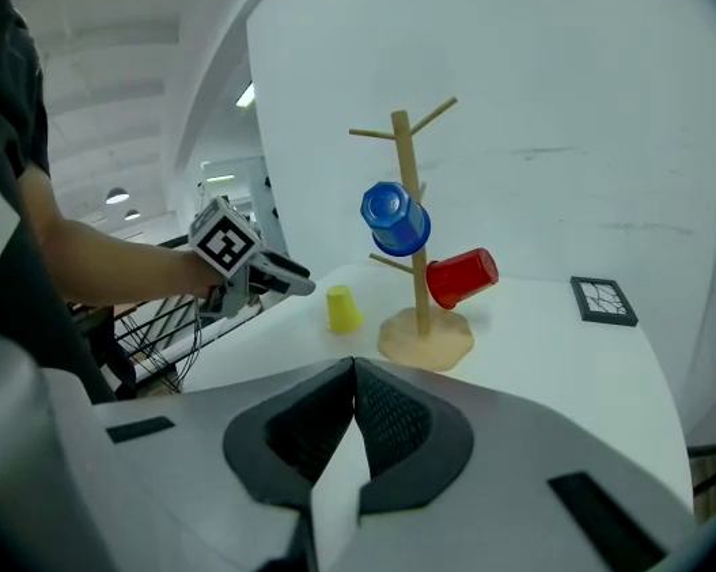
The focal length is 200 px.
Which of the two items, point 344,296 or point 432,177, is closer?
point 344,296

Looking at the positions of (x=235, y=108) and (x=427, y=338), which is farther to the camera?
(x=235, y=108)

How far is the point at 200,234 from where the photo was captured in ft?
0.665

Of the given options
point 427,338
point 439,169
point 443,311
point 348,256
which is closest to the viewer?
point 427,338

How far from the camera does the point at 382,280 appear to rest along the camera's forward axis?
583 millimetres

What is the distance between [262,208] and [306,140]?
14.252ft

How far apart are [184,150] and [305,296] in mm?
3065

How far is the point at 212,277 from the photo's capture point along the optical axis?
9.98 inches

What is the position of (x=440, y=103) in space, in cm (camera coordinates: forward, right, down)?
(34.8, 19.7, -41.8)

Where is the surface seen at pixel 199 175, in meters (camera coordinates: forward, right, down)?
(3.121, -3.212, -2.120)

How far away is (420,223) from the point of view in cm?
21.3

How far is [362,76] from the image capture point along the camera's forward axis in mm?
408

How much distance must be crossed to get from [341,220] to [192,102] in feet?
6.383

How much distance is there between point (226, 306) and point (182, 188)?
4680 millimetres

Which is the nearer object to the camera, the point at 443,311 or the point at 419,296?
the point at 419,296

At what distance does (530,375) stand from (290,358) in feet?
1.252

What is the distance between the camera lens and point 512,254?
0.415 metres

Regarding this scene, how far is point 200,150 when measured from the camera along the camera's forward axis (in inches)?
112.87

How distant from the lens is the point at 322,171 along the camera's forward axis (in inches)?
25.87

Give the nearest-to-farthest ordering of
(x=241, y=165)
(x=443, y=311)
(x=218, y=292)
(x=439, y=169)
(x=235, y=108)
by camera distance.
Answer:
(x=218, y=292) < (x=443, y=311) < (x=439, y=169) < (x=235, y=108) < (x=241, y=165)

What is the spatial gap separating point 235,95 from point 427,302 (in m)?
4.259

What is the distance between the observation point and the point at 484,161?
14.26 inches

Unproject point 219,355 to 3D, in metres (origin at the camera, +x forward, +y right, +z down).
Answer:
(0.390, -0.297, 0.156)
